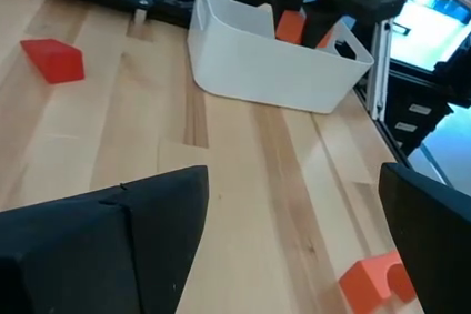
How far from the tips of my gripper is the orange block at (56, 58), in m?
0.278 m
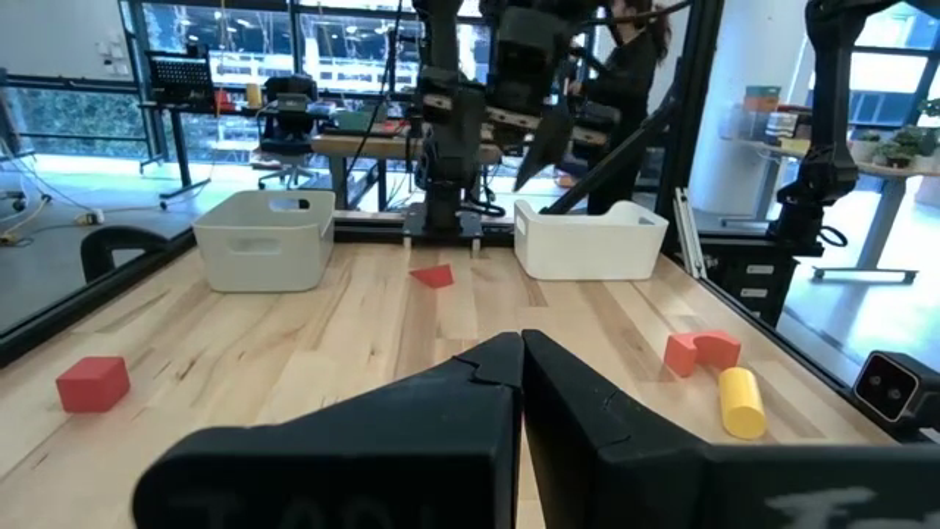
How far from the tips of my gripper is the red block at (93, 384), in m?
0.382 m
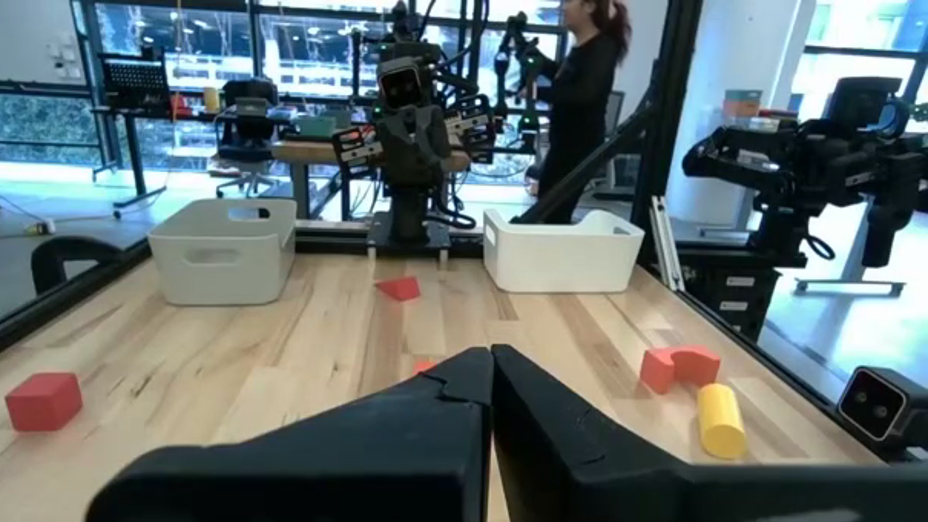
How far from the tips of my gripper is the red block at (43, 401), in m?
0.382 m
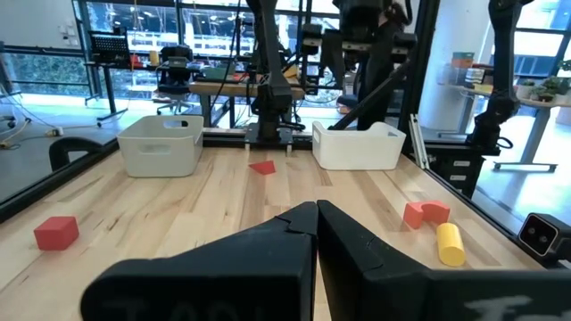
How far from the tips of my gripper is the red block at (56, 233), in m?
0.382 m
